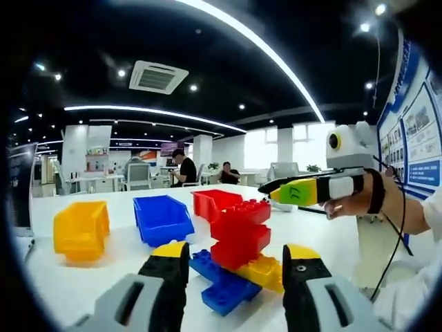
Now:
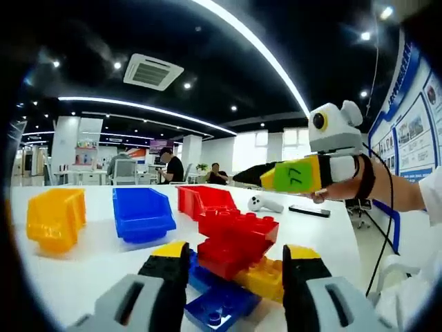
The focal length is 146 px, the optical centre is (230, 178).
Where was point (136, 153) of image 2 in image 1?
[147, 155]
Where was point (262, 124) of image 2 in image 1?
[271, 121]
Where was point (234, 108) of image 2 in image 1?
[242, 106]
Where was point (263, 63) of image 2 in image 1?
[267, 60]
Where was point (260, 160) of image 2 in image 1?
[271, 156]
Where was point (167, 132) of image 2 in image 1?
[177, 133]
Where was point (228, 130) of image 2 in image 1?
[238, 128]
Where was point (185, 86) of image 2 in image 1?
[191, 88]
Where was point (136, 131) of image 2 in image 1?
[145, 134]
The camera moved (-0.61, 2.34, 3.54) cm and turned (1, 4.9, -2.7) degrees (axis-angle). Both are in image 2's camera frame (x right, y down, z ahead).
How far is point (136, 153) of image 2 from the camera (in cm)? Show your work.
Same point in image 1: (147, 155)
Lens distortion: too large to triangulate
Estimated depth ≈ 528.4 cm
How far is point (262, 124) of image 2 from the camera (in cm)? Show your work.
Same point in image 1: (271, 121)
Lens distortion: too large to triangulate
Estimated depth ≈ 480.2 cm
